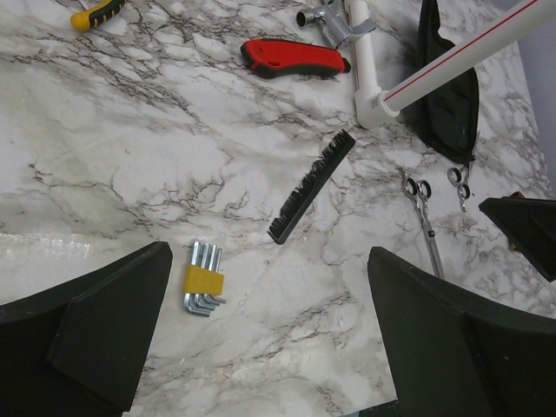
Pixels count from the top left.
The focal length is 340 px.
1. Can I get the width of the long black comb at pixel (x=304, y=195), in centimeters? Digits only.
2.3
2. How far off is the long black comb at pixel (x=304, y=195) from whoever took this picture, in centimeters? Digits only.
36.0
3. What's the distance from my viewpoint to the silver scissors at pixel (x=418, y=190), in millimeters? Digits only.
460
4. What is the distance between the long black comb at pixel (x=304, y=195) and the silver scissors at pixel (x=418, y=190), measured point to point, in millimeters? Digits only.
190
